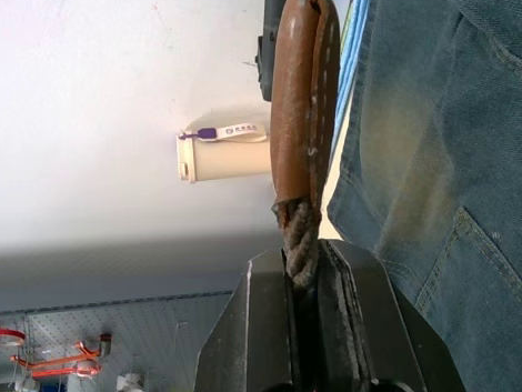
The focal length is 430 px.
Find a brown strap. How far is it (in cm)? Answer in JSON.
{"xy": [305, 80], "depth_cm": 6.7}
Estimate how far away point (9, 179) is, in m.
0.789
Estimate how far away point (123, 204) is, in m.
0.863
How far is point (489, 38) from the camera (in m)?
0.227
